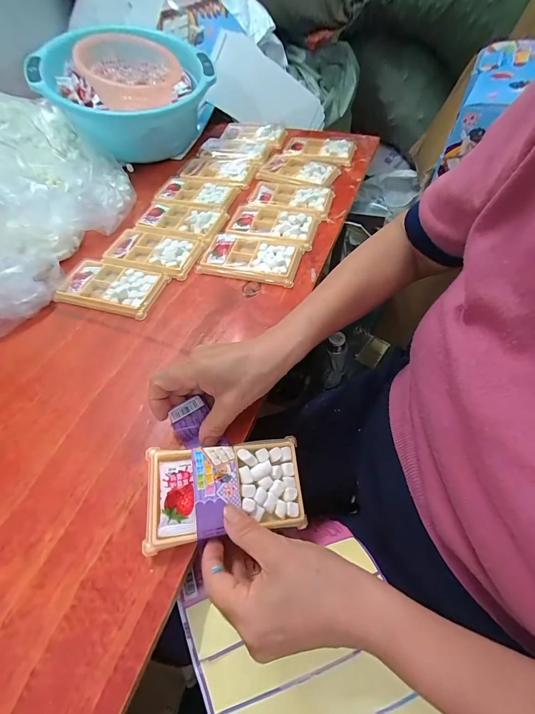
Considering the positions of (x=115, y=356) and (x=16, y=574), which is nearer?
(x=16, y=574)

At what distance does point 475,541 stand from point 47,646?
0.304 m

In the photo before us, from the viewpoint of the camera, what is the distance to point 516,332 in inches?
7.87

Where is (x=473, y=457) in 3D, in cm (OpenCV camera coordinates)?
(13.4, 6.6, 20.3)

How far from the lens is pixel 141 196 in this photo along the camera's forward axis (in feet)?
1.833

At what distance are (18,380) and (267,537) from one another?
319 millimetres

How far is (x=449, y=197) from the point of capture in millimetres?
264

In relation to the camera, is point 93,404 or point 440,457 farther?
point 93,404

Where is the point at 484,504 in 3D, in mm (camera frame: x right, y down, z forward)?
(133, 91, 192)

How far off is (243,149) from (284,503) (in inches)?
24.84

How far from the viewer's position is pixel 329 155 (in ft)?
1.890

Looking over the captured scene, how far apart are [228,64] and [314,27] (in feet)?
0.897

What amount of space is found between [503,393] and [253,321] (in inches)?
10.27

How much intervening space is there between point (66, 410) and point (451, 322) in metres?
0.371

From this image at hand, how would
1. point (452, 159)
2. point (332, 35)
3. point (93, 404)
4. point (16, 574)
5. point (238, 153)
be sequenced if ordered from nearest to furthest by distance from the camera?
point (16, 574) → point (93, 404) → point (452, 159) → point (238, 153) → point (332, 35)

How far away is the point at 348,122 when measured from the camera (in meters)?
1.004

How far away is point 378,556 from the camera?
0.314 m

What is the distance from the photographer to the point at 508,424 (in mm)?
187

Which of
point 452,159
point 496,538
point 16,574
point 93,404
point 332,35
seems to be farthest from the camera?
point 332,35

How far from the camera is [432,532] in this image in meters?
0.263

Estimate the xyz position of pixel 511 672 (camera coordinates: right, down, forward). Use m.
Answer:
(0.138, 0.177, 0.176)

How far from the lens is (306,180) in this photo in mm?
536

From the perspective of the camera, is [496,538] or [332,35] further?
[332,35]
